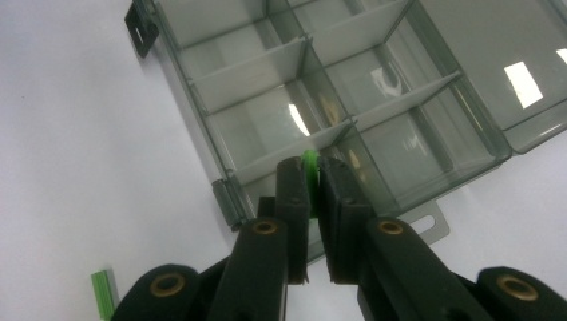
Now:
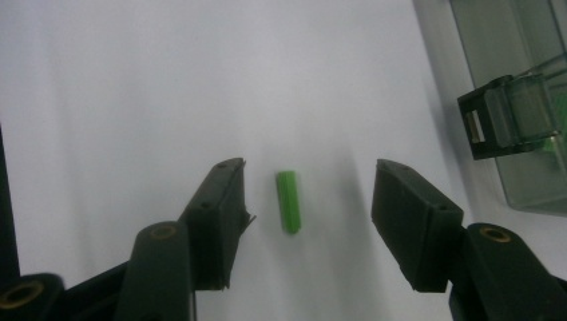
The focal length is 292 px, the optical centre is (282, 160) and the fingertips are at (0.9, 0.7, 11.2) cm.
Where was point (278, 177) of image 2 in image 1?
[93, 277]
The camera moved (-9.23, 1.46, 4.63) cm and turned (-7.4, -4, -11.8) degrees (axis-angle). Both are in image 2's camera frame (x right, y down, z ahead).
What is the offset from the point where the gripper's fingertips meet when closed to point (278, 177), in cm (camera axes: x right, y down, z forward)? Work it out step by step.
In image 1: (93, 277)
Lens distortion: small
Without the rotation = (93, 277) rotated by (7.4, 4, 11.8) degrees = (112, 196)
Shift in x = 112 - 278 = -166 px
Pixels from centre = 112 - 282 = -170 px
Depth = (focal length * move right - pixels from centre * move ahead) / shift = (292 * (-9.23) - (-170) * 4.63) / (-166) = (-2695.16 - (-787.1)) / (-166) = -1908.06 / (-166) = 11.5 cm
Right of the camera = (x - centre x) * depth / focal length = (278 - 282) * 11.5 / 292 = -0.2 cm
Down from the camera = (y - centre y) * depth / focal length = (177 - 160) * 11.5 / 292 = 0.7 cm
From the fingertips = (right, down, depth) - fingertips = (-0.2, 0.7, 11.5) - (0.9, 0.7, 11.2) = (-1.1, 0.0, 0.3) cm
Between the fingers? yes
